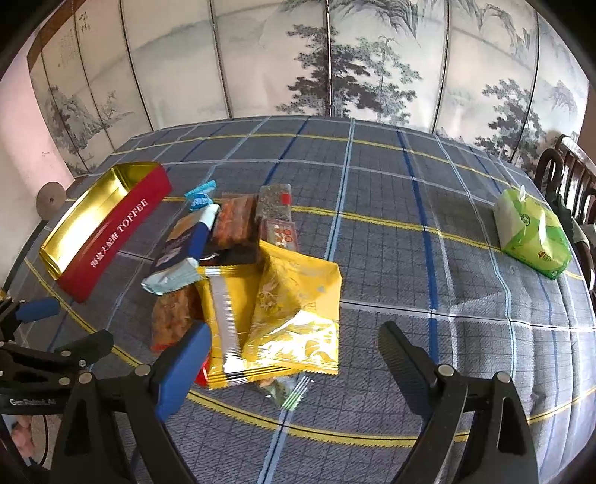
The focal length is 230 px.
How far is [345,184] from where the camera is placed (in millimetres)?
291

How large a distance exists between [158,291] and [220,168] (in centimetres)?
24.8

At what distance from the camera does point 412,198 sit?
0.269 meters

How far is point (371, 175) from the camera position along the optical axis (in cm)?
30.4

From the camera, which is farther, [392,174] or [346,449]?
[392,174]

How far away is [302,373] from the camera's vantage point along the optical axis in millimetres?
153

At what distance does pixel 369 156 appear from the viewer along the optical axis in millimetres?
340

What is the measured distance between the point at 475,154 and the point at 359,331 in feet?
1.734

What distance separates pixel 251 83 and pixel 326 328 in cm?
106.5

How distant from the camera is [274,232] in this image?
8.15 inches

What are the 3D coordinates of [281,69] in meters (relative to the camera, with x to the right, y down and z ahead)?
(-0.048, -0.782, 0.711)

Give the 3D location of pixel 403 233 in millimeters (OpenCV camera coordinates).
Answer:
(121, -26, 232)

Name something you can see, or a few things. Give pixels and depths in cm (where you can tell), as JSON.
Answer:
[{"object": "plaid tablecloth", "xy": [373, 223], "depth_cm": 24.4}, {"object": "painted folding screen", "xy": [335, 56]}]

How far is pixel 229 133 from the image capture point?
0.443m

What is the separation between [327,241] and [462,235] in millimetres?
175

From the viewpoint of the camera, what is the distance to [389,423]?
12.4 cm

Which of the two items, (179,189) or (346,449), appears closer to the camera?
(346,449)

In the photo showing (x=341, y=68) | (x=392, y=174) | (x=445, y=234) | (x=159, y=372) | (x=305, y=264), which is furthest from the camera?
(x=341, y=68)
